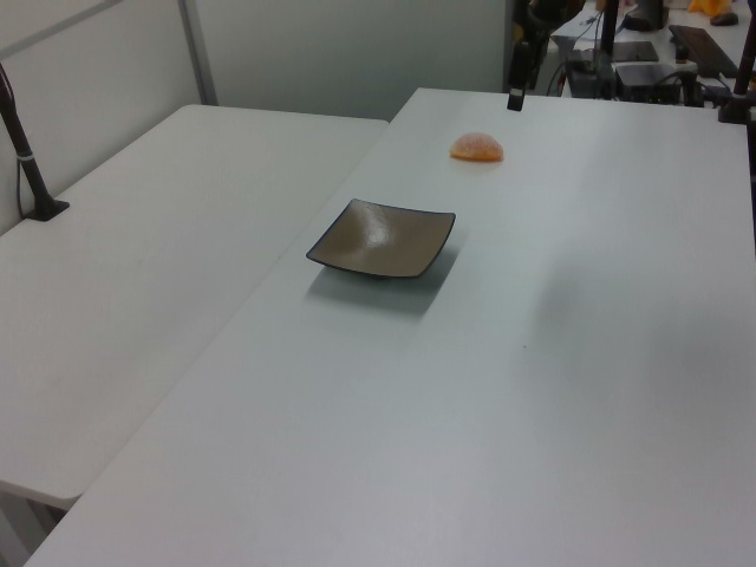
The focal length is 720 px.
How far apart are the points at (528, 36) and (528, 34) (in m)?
0.002
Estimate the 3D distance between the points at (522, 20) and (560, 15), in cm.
5.2
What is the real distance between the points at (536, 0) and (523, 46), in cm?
6.7
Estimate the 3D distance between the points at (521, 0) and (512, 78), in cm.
10.4
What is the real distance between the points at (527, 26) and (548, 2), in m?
0.042
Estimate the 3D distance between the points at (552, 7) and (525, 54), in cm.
7.1
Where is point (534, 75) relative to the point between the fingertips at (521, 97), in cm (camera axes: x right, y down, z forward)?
2.4, -3.9, 1.7
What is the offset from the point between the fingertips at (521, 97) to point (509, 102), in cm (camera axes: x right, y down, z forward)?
-2.6, 1.7, -4.1
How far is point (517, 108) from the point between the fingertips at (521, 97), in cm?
5.6
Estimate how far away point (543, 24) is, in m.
0.998
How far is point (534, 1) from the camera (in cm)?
98.7
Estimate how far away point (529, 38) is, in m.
1.012
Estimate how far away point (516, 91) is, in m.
1.049
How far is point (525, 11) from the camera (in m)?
0.998
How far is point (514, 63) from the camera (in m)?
1.006
